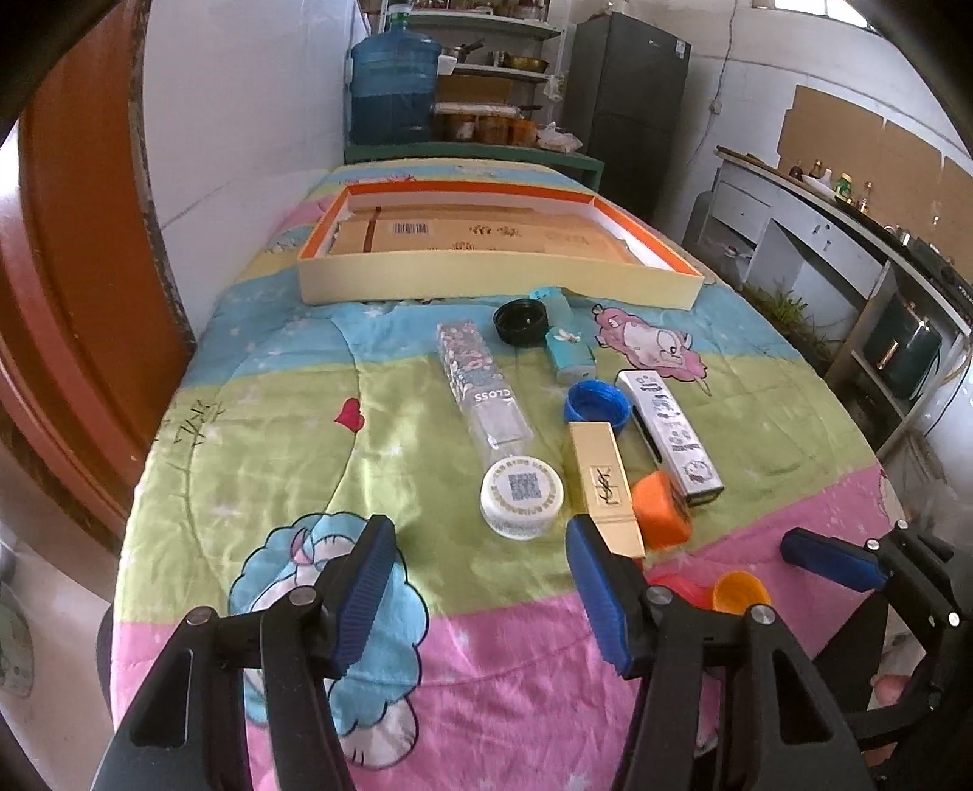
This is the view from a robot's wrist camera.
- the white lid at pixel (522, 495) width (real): 0.028 m
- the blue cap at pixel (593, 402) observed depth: 0.174 m
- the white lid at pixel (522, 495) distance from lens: 0.129 m
